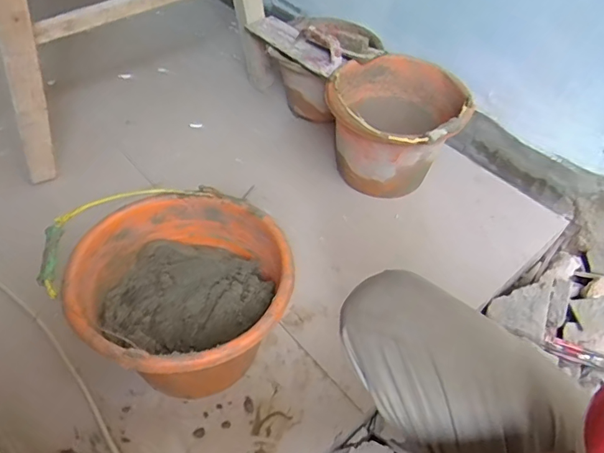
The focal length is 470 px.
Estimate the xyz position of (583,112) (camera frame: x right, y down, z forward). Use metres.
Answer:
(0.509, -0.206, 0.856)

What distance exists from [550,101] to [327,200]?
18.08 inches

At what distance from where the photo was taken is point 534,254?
0.928m

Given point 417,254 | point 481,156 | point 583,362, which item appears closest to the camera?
point 583,362

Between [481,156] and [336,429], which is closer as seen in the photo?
[336,429]

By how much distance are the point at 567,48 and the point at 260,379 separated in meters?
0.721

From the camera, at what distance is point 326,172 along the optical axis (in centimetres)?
106.3

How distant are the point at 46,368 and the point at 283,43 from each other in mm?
791

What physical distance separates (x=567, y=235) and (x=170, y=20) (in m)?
1.313

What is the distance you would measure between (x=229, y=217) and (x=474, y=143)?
2.081 feet

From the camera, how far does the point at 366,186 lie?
3.247 ft

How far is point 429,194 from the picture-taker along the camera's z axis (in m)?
0.978

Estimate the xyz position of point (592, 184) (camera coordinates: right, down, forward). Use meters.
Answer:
(0.550, -0.080, 0.897)

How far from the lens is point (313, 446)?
2.136 ft

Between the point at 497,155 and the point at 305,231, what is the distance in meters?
0.455

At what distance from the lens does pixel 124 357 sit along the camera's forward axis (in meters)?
0.508

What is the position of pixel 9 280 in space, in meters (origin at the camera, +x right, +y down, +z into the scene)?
(-0.493, 0.091, 0.797)

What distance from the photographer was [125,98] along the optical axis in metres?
1.220

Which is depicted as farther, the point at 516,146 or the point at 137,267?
the point at 516,146

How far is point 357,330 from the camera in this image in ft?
1.504

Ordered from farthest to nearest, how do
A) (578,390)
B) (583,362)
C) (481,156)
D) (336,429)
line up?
(481,156), (583,362), (336,429), (578,390)

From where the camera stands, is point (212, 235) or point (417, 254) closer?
point (212, 235)

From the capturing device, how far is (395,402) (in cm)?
45.3
